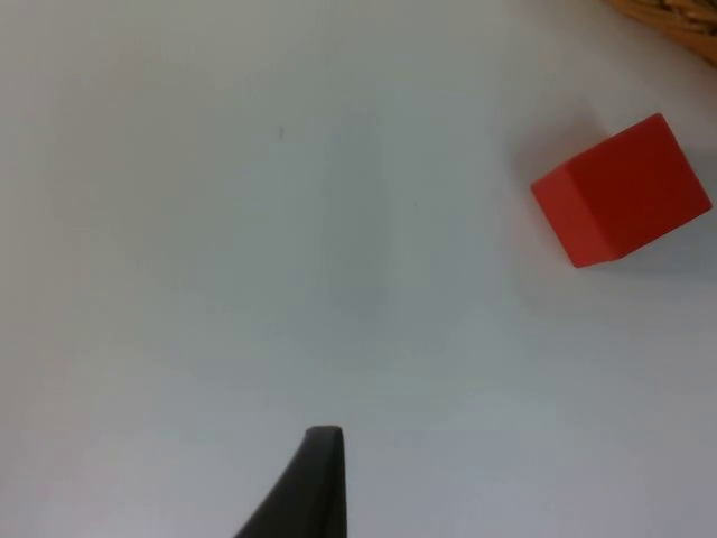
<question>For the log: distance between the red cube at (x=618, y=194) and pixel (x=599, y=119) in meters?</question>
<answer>About 0.070 metres</answer>
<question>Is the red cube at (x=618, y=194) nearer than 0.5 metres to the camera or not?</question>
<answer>Yep</answer>
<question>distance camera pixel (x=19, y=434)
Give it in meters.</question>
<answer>About 0.321 metres</answer>
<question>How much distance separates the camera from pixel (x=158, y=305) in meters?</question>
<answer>About 0.330 metres</answer>
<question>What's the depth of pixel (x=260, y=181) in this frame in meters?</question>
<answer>About 0.338 metres</answer>
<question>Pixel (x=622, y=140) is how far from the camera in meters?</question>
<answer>About 0.300 metres</answer>
